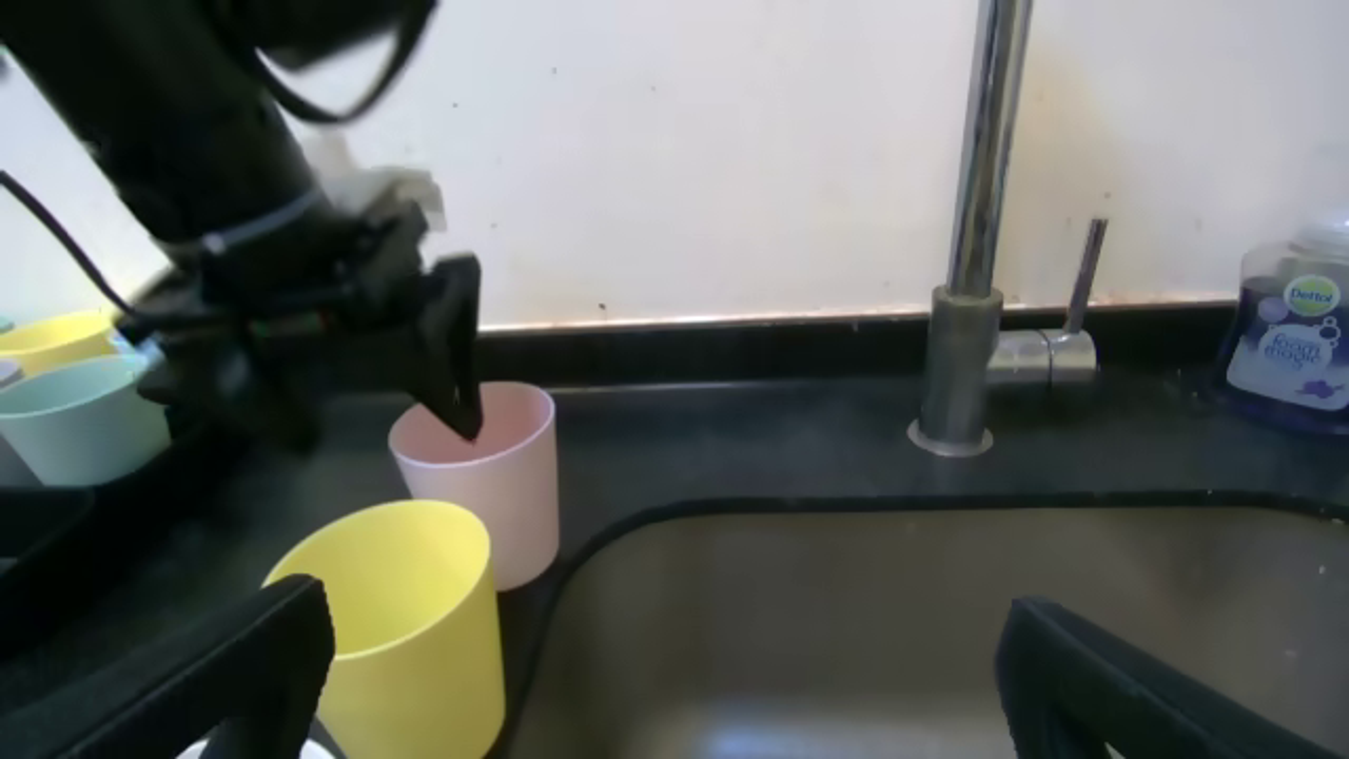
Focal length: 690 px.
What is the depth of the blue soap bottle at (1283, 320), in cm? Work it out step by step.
True size ≈ 10.4 cm
Edge pixels: (1283, 243), (1283, 424)
Size in pixels = 424 - 243 = 181 px
Distance = focal length · true size / size in pixels = 690 · 10.4 / 181 = 39.6 cm
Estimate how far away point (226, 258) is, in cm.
21.6
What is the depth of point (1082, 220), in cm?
44.0
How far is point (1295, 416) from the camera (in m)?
0.391
